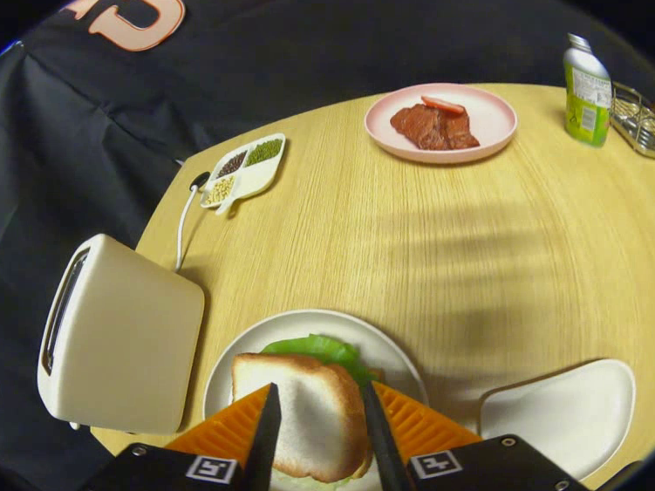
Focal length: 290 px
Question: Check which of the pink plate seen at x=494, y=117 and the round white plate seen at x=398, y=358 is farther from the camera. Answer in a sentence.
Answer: The pink plate is more distant.

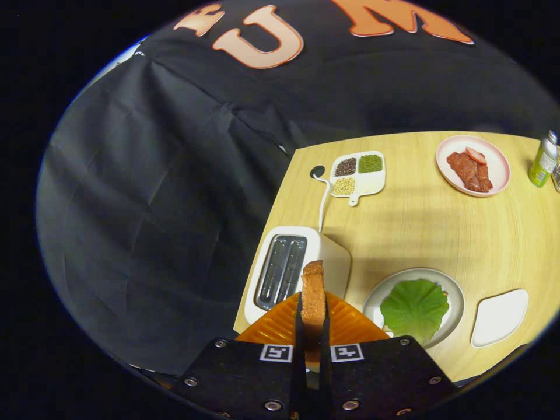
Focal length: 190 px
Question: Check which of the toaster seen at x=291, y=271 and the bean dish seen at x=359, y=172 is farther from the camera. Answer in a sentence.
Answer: The bean dish is more distant.

